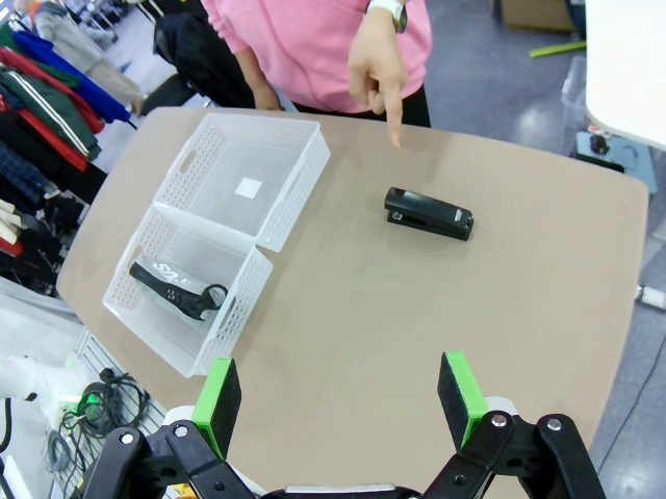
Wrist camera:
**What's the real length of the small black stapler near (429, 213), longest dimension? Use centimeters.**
I'd guess 11.9 cm.

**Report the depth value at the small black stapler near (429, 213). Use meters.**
Around 0.466 m.

